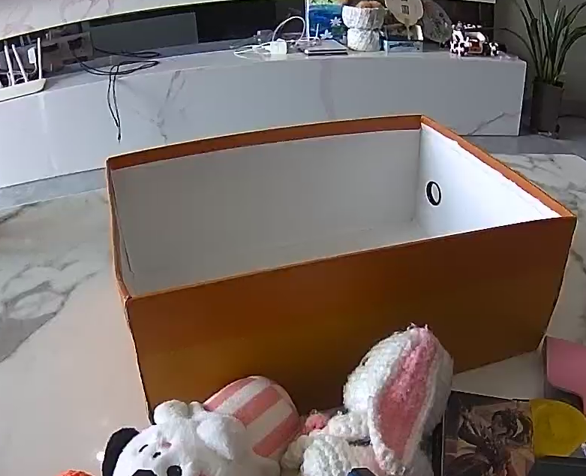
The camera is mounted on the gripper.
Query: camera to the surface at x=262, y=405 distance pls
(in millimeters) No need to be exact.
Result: 281 millimeters
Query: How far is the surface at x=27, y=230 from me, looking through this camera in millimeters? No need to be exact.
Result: 606 millimeters
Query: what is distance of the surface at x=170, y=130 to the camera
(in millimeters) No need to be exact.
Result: 1834 millimeters
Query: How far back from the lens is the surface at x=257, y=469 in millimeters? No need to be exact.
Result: 254 millimeters
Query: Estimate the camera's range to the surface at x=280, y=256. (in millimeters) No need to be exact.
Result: 514 millimeters
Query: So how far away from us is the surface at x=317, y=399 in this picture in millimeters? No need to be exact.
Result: 339 millimeters
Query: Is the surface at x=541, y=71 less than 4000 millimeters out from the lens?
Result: Yes
